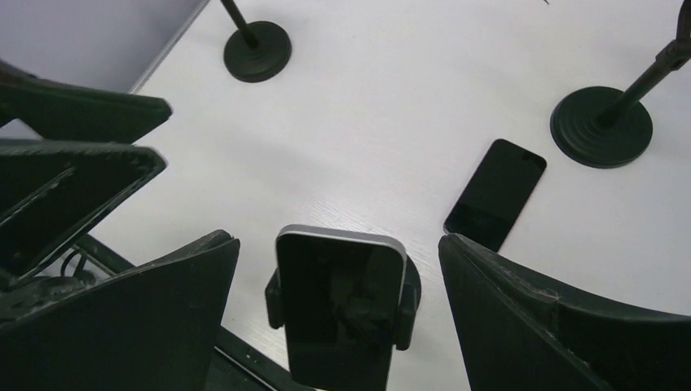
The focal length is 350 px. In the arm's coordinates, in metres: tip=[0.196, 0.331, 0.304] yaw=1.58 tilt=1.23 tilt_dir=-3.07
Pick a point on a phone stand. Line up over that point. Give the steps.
Phone stand: pixel (411, 293)
Where the gripper would land: (348, 252)
Gap right in the picture ≈ 0.032 m
Gap up in the picture ≈ -0.018 m
Picture right, in the arm's axes = (cos(yaw), sin(yaw)) = (cos(1.58), sin(1.58)) = (-0.009, 1.000)
Picture up, in the arm's axes = (-sin(yaw), cos(yaw)) = (-1.000, -0.009)
Move = gap right * picture right + gap up * picture up = 0.032 * (-0.009, 1.000) + (-0.018) * (-1.000, -0.009) = (0.018, 0.032) m
New position = tip + move = (0.196, 0.331) + (0.018, 0.032) = (0.214, 0.363) m
Length of the move = sqrt(0.018^2 + 0.032^2) = 0.037 m
Lined up already (within 0.02 m)? 0.037 >= 0.02, so no
